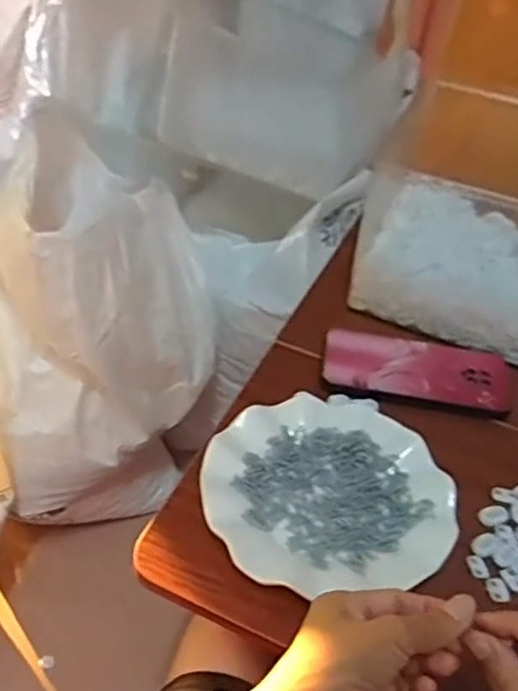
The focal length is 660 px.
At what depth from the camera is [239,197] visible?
1.018 meters

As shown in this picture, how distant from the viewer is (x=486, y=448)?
575 millimetres

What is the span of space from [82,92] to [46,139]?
0.797 feet

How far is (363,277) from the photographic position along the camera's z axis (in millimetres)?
679

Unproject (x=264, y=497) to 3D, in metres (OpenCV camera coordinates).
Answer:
(0.005, 0.118, 0.501)

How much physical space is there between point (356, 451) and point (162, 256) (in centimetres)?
43.5

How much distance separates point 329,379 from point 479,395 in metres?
0.128

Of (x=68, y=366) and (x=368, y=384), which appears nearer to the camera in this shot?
(x=368, y=384)

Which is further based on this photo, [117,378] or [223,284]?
[223,284]

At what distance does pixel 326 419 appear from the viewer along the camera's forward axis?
1.838ft

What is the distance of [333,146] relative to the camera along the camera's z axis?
3.408 feet

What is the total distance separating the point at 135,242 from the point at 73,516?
1.394ft

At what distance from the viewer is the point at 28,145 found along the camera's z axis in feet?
2.636

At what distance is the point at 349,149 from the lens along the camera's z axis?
3.267 feet

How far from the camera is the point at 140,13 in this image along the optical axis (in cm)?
99.7

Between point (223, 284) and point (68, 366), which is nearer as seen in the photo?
point (68, 366)

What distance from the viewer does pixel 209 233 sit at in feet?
3.603

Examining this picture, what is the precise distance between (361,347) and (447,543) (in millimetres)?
214

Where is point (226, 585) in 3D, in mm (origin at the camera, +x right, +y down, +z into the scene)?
(-21, 169, 443)

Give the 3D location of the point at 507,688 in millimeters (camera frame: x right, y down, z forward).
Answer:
(125, 172, 321)

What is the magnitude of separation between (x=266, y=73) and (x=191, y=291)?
0.392m

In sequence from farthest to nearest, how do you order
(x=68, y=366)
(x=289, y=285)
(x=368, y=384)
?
(x=289, y=285), (x=68, y=366), (x=368, y=384)

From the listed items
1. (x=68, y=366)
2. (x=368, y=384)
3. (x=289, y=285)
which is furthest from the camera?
(x=289, y=285)
